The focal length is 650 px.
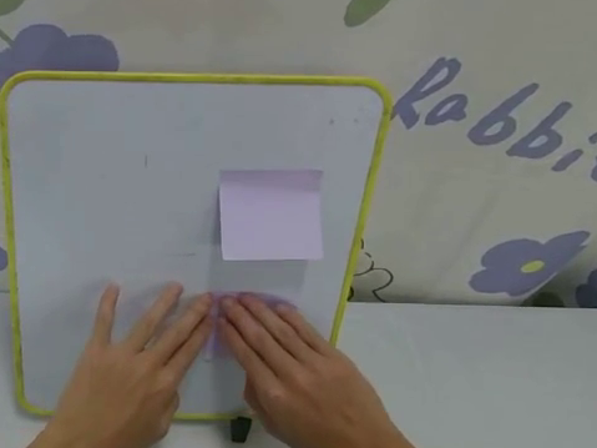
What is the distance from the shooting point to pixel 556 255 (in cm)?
77.2

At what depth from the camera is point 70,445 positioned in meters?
0.41

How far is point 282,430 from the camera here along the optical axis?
503mm

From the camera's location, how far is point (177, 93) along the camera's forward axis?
0.46m

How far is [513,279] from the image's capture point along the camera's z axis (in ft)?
2.60

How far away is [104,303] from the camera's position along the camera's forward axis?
487 mm

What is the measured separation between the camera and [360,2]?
0.48 m

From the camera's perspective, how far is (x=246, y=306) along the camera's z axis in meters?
0.54

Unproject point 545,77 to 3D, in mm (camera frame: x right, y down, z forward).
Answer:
(188, -129, 599)

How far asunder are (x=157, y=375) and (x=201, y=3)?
0.982 feet

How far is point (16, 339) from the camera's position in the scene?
1.717 feet

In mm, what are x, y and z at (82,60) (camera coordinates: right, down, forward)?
(-156, -135, 462)

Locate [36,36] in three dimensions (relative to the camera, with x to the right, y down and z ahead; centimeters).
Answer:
(-18.4, -15.1, 44.1)
